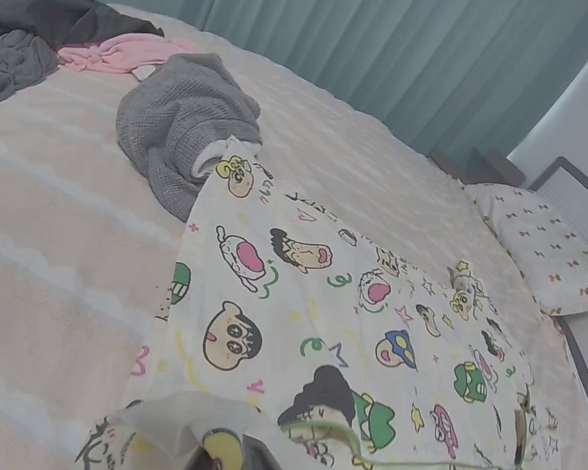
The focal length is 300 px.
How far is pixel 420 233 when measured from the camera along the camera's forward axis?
52.5cm

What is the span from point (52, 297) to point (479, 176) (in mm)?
1856

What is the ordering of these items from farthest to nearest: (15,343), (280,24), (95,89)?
(280,24) → (95,89) → (15,343)

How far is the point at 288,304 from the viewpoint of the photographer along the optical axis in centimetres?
22.2

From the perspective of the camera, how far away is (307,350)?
191 millimetres

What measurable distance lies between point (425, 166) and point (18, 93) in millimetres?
1185

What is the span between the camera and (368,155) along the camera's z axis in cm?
72.7

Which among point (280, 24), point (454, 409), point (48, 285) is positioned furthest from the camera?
point (280, 24)

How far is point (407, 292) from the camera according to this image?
329 mm

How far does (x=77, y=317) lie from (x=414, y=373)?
26.8 cm

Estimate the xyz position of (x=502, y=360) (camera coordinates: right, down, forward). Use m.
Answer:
(0.320, 0.170, 0.387)

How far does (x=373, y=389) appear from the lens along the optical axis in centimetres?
20.0

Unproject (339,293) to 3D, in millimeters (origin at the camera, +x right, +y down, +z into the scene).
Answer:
(39, 49, 252)

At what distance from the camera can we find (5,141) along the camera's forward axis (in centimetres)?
19.7

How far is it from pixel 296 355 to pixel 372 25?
60.63 inches

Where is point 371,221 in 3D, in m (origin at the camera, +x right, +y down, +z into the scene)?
(0.111, -0.020, 0.438)

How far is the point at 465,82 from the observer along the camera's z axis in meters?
1.404

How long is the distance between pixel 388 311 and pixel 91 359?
0.250 metres

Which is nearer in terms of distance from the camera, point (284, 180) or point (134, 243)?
point (134, 243)

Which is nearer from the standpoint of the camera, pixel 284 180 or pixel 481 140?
pixel 284 180

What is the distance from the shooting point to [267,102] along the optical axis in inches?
24.66

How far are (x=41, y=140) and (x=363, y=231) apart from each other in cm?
38.2
